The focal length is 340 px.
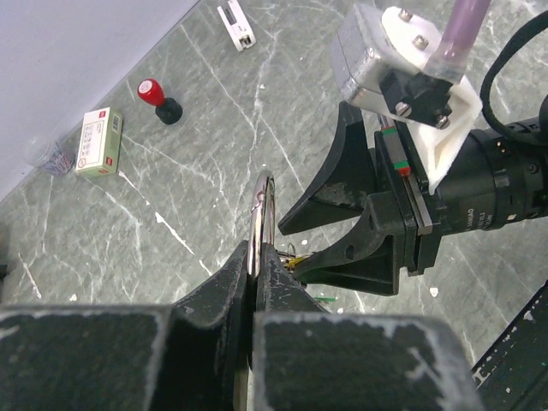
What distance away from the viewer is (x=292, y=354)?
1.22 inches

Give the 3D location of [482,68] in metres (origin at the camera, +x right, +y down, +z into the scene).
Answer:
(0.279, -0.185, 0.442)

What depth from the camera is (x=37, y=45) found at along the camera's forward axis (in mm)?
528

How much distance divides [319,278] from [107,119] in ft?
1.618

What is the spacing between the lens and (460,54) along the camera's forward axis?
0.364ft

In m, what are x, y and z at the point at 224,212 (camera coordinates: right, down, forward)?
(-0.069, 0.007, 0.480)

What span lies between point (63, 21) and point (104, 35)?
0.068 m

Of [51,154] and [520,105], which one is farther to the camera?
[51,154]

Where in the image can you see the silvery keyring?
[264, 210]

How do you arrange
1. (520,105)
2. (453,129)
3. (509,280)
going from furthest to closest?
1. (520,105)
2. (509,280)
3. (453,129)

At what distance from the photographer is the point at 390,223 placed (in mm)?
150

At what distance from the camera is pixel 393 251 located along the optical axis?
0.589 feet

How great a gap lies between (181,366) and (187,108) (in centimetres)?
57.2

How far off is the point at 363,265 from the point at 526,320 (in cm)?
25.2

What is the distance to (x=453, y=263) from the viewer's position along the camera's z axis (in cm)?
37.5

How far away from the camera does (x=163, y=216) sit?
0.507 metres

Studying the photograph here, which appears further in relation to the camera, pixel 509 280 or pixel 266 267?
pixel 509 280

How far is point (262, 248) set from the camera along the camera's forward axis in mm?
128
